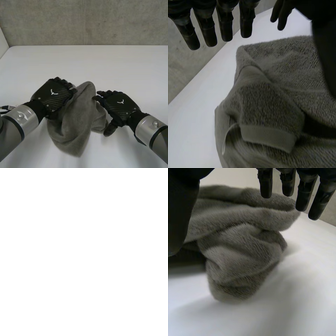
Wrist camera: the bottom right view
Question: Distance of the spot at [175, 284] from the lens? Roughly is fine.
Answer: 18 centimeters

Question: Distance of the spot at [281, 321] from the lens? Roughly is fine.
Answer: 16 centimeters

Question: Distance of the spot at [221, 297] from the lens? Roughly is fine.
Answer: 17 centimeters

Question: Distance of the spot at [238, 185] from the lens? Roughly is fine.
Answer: 82 centimeters

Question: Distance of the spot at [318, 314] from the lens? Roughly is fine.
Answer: 18 centimeters

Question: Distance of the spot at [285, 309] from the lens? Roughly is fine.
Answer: 18 centimeters

